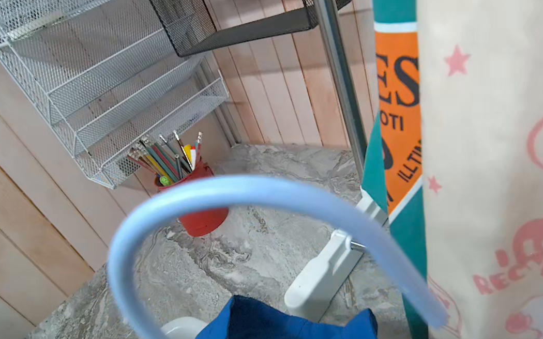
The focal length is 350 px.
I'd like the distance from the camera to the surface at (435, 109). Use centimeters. Approximately 11.2 cm.
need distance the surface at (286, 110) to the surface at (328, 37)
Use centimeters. Approximately 41.6 cm.
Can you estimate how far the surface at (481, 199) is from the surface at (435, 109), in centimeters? Approximately 3.5 cm.
